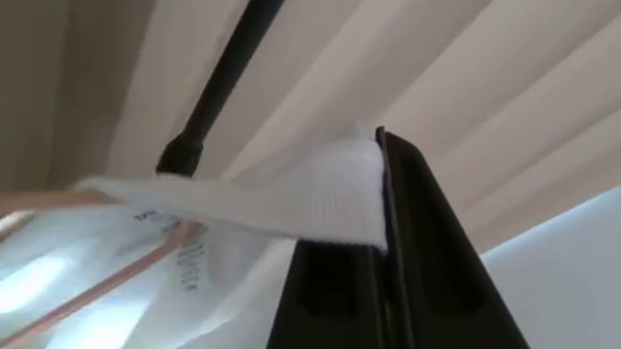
The estimated depth of the point at column 238, row 54 from the camera is 14.7 inches.
The estimated depth of the point at column 538, row 260 from the camera is 50.1 inches.
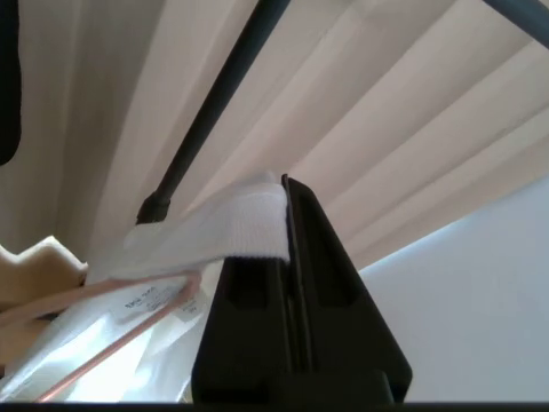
The estimated depth of the point at column 526, row 329 from the camera is 38.1 inches.
The estimated depth of the point at column 90, row 228 from the camera is 40.4 inches.
